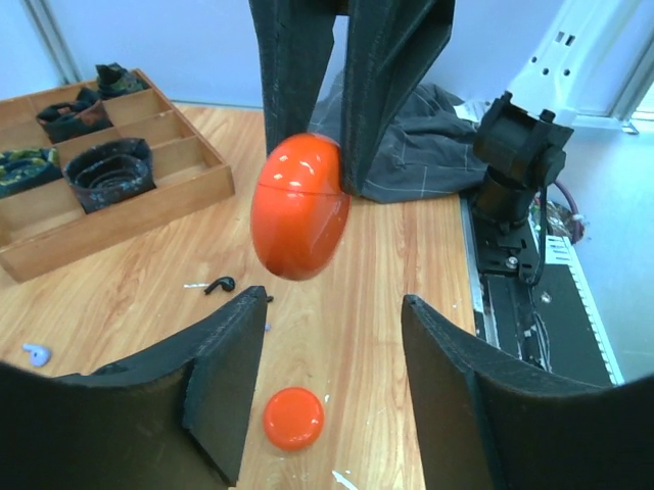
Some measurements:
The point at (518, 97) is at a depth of 0.39 meters.
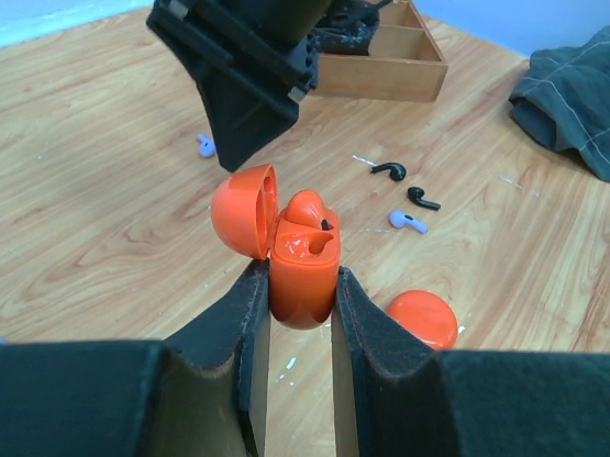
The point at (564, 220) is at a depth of 0.40 meters.
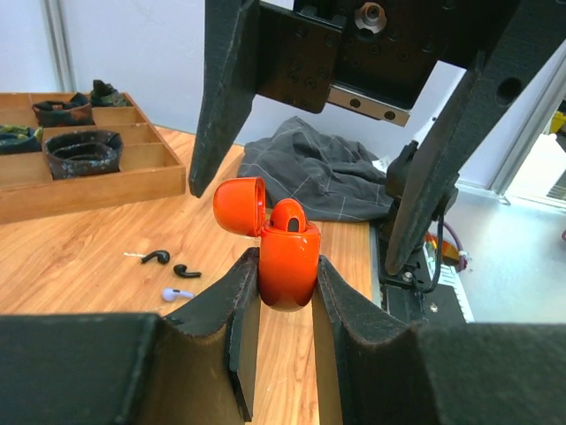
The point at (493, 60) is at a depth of 0.12 meters.
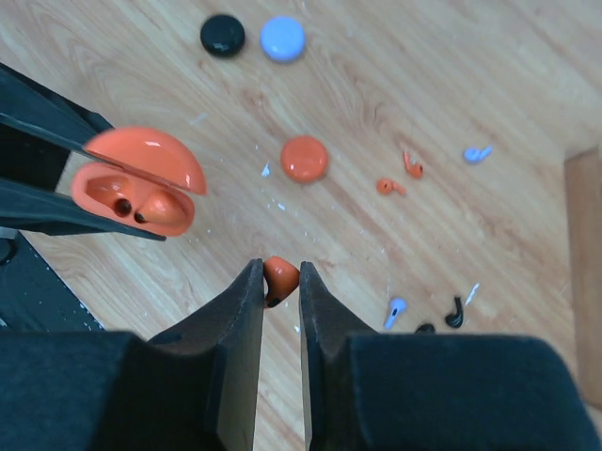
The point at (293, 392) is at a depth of 0.36 meters.
